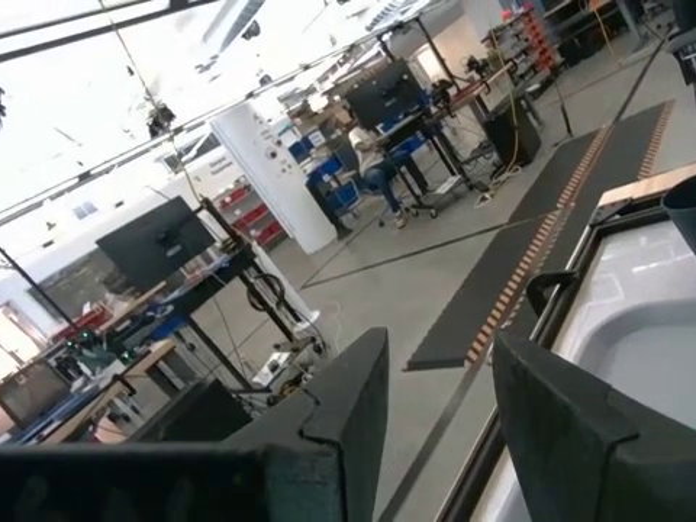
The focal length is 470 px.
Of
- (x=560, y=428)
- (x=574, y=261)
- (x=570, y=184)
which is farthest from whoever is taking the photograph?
(x=570, y=184)

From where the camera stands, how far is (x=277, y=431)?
0.203 ft

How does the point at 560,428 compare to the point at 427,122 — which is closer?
the point at 560,428

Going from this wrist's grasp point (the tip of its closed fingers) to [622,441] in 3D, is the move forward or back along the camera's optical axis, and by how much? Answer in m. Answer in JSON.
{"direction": "back", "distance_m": 0.053}

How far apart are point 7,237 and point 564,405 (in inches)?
214.93

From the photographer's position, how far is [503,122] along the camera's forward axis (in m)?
3.961

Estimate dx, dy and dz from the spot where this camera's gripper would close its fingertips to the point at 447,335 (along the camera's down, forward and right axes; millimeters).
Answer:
(378, 2355, 510)

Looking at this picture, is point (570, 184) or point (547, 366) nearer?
point (547, 366)

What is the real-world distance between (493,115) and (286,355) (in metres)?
2.659

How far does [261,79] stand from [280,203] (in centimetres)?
137.1

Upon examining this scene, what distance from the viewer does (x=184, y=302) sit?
2.983 m

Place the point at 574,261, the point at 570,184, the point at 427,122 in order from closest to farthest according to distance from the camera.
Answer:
the point at 574,261
the point at 570,184
the point at 427,122

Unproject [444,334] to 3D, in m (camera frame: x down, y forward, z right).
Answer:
(0.395, 2.490, 0.522)

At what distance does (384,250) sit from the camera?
4580 millimetres

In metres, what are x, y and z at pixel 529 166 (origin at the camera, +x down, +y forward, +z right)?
(-0.843, 4.021, 1.614)

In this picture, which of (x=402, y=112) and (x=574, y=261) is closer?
(x=574, y=261)

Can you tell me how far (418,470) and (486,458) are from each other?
1.450 m

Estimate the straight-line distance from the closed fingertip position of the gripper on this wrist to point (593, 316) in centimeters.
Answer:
54.2

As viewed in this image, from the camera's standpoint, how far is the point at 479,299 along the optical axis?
8.435 feet

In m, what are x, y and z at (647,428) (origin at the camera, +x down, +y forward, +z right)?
(0.022, 0.057, 0.039)

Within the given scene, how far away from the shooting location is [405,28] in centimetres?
508.1

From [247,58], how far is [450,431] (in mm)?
4666

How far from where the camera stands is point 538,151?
4.074m

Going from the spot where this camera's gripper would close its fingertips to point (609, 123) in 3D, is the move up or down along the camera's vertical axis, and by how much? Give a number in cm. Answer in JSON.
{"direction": "up", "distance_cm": 111.3}

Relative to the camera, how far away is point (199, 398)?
250.5 centimetres

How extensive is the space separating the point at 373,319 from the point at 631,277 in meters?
2.770

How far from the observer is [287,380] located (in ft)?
10.825
